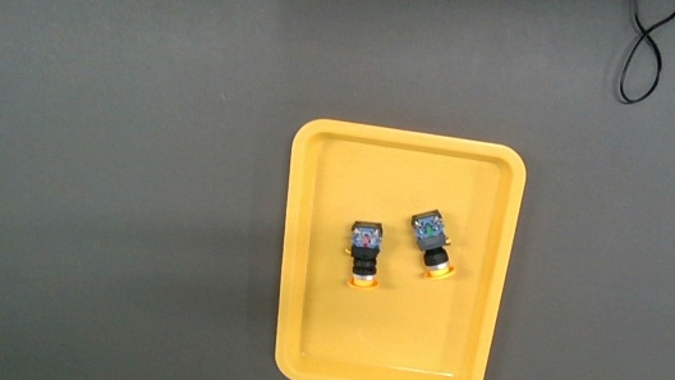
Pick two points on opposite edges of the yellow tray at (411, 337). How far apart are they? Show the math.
Actual size ≈ 26.5 cm
Edge pixels: (284, 246), (504, 279)
Apparent size = √((504 - 284)² + (279 - 246)²) = 222 px
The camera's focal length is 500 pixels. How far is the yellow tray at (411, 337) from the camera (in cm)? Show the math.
Depth = focal length · actual size / apparent size = 500 · 26.5 / 222 = 59.7 cm
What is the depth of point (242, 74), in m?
0.563
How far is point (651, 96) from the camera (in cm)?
55.6
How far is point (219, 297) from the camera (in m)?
0.637
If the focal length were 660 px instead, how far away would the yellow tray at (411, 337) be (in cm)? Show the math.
Depth = focal length · actual size / apparent size = 660 · 26.5 / 222 = 78.8 cm
